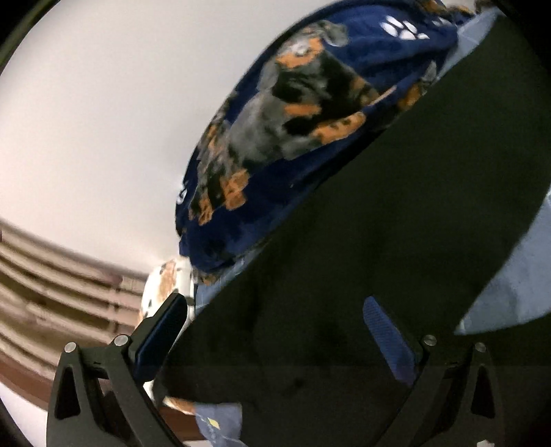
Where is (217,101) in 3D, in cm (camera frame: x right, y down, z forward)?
(-10.8, -25.0, 33.7)

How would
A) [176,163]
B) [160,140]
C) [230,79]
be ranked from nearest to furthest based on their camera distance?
1. [230,79]
2. [160,140]
3. [176,163]

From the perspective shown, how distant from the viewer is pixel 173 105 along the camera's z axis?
0.329 m

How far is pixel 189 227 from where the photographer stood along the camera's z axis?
462 mm

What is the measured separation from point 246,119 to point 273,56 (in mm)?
111

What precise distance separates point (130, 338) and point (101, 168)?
23.54 inches

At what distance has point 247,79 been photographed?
276mm

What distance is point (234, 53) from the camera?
25.7 cm

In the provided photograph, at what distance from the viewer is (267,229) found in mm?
347

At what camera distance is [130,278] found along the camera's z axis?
0.930 metres

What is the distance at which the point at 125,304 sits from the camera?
839mm

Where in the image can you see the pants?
[379,241]

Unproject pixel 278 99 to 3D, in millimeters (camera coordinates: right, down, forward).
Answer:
(5, -164, 221)

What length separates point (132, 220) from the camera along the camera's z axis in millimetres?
622

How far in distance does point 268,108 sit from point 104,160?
48.0 cm

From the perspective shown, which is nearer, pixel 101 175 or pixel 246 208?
pixel 246 208

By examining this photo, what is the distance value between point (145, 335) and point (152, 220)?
0.677 meters

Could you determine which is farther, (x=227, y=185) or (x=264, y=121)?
(x=227, y=185)
